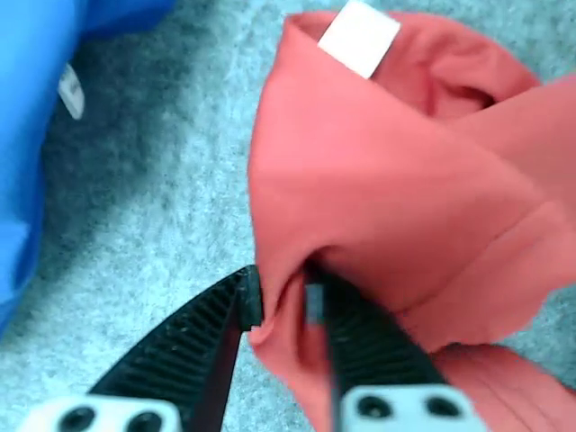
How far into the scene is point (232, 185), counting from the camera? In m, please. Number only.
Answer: 0.143
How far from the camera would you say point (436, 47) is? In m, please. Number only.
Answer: 0.106
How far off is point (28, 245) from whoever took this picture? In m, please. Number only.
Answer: 0.105
